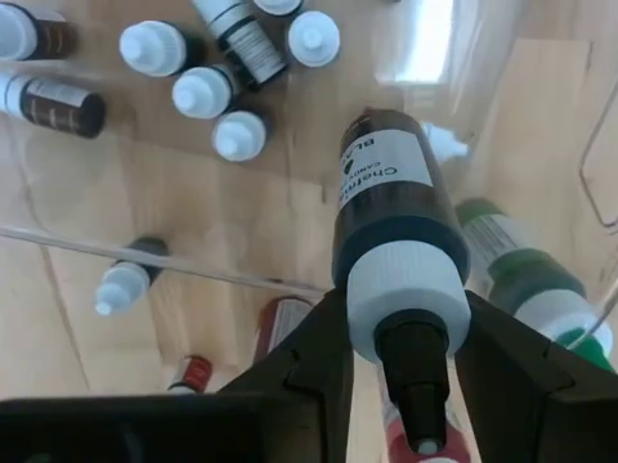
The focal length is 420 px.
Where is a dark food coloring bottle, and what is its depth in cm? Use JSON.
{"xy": [402, 257], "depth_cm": 8.8}
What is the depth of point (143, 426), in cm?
3.6
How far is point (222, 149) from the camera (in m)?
0.150
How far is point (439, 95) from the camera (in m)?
0.191
